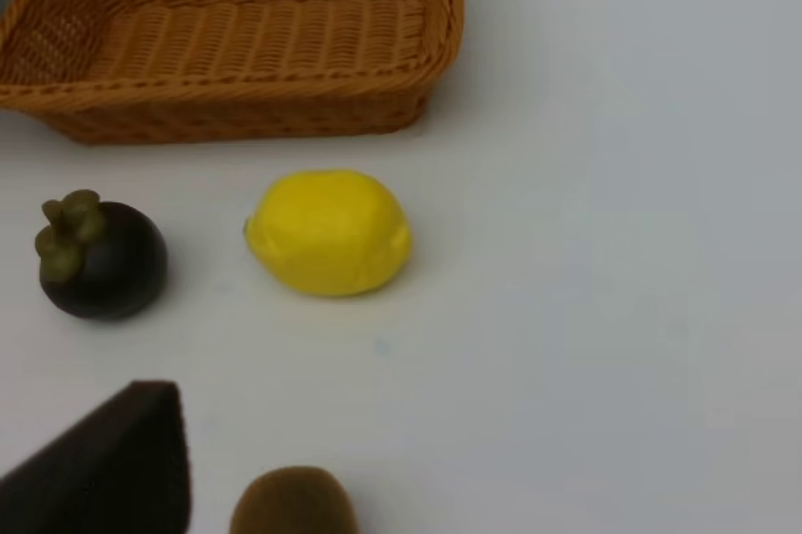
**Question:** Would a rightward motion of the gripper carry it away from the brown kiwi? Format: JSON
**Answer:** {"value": true}

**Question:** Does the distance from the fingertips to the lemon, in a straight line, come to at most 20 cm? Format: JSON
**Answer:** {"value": false}

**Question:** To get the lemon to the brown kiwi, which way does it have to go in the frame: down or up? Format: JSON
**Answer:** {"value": "down"}

